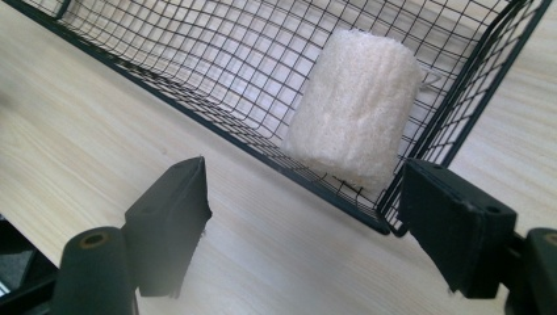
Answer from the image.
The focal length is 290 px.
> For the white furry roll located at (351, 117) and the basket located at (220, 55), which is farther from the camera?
the basket
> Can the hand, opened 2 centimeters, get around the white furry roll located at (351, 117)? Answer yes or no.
no
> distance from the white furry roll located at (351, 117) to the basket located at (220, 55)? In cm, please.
roughly 14.6 centimeters
